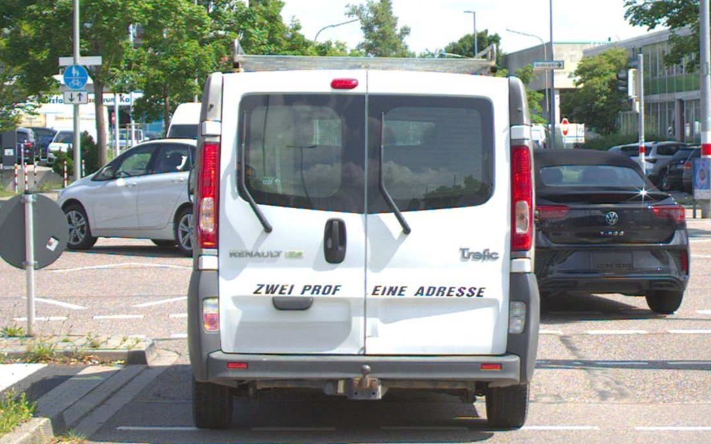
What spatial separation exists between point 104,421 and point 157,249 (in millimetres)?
17988

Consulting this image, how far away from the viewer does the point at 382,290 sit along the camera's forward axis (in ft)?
37.0

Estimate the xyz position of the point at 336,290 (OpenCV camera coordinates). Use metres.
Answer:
(-0.09, 0.34, 11.28)

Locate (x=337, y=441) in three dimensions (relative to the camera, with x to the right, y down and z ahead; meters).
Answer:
(-0.10, 1.14, 11.75)

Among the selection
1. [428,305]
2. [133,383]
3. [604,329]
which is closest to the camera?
[428,305]

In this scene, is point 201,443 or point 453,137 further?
point 453,137

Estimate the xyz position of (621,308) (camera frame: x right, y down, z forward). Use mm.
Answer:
(2521, 818, 21206)

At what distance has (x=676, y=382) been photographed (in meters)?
15.0

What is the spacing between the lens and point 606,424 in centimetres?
1262

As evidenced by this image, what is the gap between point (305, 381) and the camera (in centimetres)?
1122

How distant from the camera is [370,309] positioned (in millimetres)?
11293

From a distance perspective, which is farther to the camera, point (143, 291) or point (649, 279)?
point (143, 291)

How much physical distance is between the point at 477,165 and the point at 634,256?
6.56 metres

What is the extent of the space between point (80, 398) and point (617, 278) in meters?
7.06

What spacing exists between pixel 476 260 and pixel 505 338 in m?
0.42

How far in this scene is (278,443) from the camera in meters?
11.7

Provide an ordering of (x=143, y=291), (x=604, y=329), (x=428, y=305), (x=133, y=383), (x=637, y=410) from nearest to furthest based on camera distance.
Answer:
1. (x=428, y=305)
2. (x=637, y=410)
3. (x=133, y=383)
4. (x=604, y=329)
5. (x=143, y=291)

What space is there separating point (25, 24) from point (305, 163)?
1817 inches

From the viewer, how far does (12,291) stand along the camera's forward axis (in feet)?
76.5

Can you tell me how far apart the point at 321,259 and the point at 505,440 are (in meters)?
1.42

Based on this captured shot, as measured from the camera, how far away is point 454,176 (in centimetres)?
1358

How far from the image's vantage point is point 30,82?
67195 mm

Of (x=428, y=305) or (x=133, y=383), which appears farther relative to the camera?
(x=133, y=383)
